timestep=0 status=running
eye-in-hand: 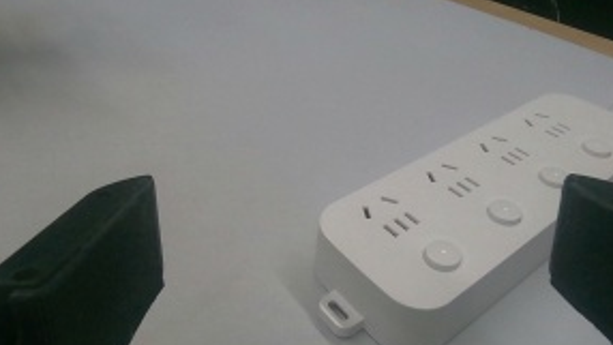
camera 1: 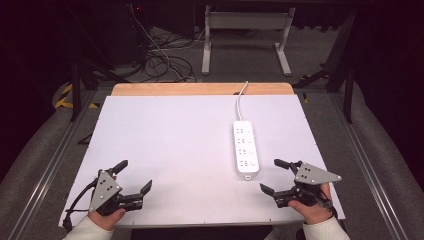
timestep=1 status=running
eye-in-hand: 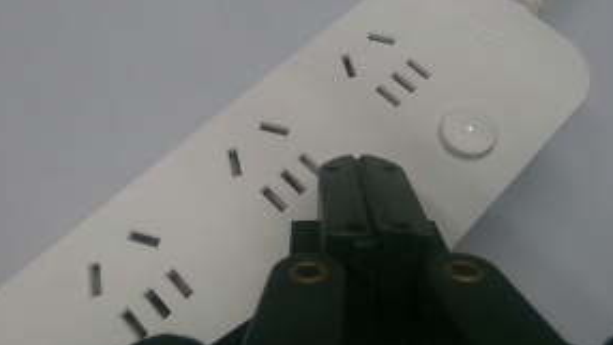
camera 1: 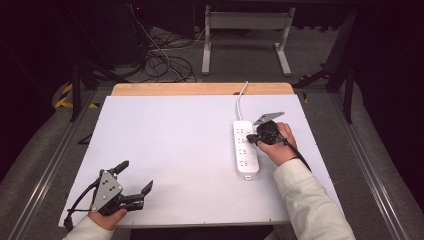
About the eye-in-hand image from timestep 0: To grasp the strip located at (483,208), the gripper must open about 7 cm.
